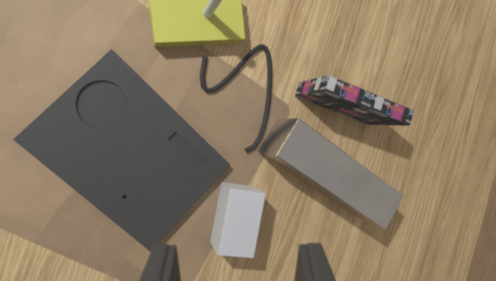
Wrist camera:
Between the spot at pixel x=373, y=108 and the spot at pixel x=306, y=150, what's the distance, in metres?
About 0.095 metres
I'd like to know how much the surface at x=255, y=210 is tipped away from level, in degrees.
About 0 degrees
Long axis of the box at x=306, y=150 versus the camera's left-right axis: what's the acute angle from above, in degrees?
About 33 degrees
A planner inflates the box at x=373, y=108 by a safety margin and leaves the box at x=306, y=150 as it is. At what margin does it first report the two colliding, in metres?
About 0.039 metres
